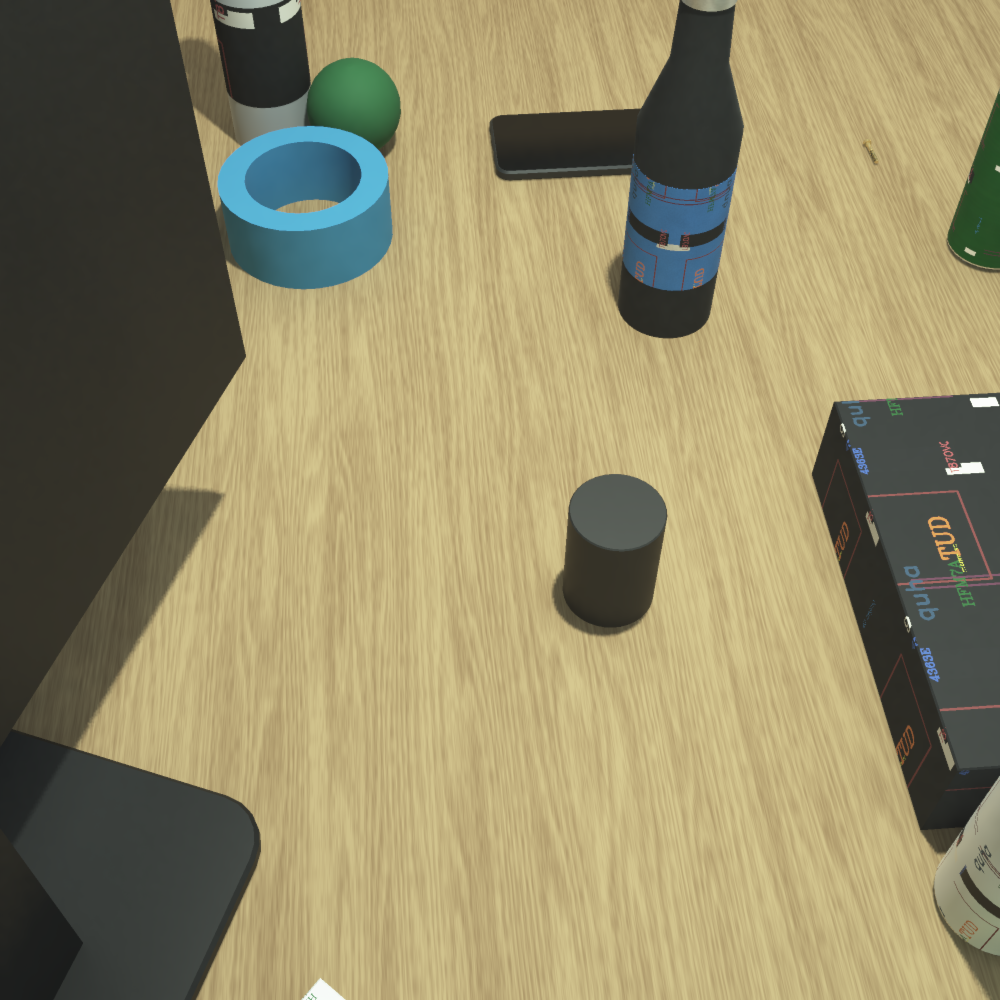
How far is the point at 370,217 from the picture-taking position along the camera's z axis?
2.641ft

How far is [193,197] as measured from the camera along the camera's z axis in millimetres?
532

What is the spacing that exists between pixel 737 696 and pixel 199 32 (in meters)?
0.711

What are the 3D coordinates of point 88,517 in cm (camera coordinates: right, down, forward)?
(-16.8, 0.7, 51.2)

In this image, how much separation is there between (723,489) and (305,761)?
0.281 m

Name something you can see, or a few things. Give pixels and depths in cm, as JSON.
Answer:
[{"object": "ball", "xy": [355, 100], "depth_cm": 85.9}]

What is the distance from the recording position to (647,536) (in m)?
0.609

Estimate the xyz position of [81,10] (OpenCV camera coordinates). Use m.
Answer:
(-0.142, -0.166, 0.424)

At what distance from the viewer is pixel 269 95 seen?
0.872 meters

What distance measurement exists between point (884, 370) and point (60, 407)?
1.668ft

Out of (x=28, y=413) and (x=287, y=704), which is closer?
(x=28, y=413)

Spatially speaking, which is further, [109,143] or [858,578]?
[858,578]

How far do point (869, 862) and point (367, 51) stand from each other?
0.726 metres

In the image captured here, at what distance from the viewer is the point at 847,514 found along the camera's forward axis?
2.180 ft

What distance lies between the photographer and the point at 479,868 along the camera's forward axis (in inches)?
22.64

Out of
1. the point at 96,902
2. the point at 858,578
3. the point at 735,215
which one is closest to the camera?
the point at 96,902

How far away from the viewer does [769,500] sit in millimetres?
712

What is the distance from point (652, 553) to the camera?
0.617 meters
